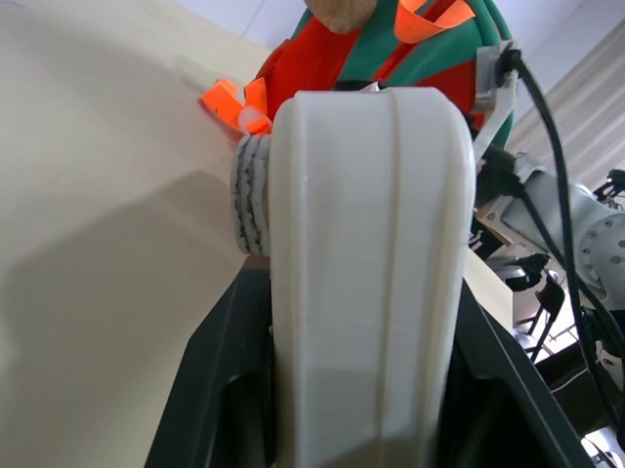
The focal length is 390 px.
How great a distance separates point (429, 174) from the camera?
0.192ft

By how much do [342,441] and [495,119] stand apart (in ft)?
0.77

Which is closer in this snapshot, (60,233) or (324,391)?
(324,391)

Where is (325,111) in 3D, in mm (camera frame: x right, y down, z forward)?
(2, -20, 61)

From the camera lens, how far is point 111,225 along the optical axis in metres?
0.19

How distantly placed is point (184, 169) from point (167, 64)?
0.18 metres

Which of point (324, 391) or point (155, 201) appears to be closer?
point (324, 391)

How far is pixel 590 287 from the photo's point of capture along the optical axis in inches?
10.66

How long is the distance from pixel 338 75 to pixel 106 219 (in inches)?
9.18

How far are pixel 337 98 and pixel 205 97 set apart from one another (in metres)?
0.35

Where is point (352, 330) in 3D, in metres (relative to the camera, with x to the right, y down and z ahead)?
(0.006, 0.015, 0.059)

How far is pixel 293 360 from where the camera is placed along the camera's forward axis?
0.06 meters

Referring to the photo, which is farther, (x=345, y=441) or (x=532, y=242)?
(x=532, y=242)

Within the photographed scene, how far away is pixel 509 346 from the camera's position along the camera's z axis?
0.203ft

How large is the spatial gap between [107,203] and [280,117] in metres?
0.17

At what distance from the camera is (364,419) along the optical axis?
60mm

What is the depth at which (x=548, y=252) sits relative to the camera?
282mm

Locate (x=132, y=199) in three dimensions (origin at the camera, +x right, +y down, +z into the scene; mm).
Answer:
(-101, -20, 215)

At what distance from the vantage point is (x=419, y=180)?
59 mm

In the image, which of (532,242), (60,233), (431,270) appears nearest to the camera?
(431,270)

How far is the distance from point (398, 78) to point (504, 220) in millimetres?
136

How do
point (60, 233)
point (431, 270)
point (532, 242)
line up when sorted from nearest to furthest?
1. point (431, 270)
2. point (60, 233)
3. point (532, 242)

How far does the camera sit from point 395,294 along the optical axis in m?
0.06
